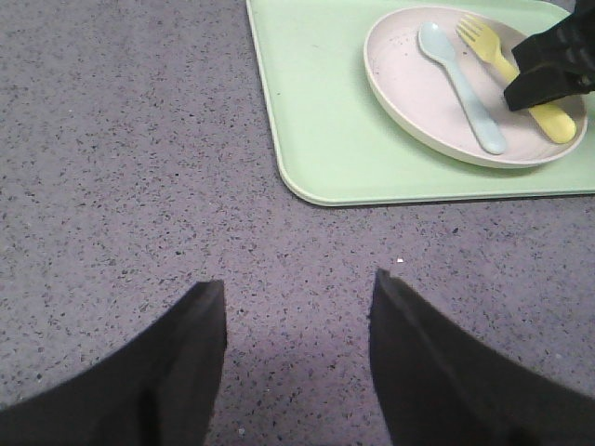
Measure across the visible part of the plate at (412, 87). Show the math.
Physical size ≈ 19.3 cm
Opposite edges: (375, 23), (553, 160)
Size in pixels = √((553 - 375)² + (160 - 23)²) = 225 px
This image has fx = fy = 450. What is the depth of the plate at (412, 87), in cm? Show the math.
Distance from the camera = focal length × physical size / size in pixels = 450 × 19.3 / 225 = 38.6 cm
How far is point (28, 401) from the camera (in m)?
0.068
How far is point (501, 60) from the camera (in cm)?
42.6
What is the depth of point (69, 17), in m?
0.387
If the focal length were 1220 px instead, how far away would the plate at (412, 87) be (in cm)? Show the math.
Distance from the camera = focal length × physical size / size in pixels = 1220 × 19.3 / 225 = 104.6 cm
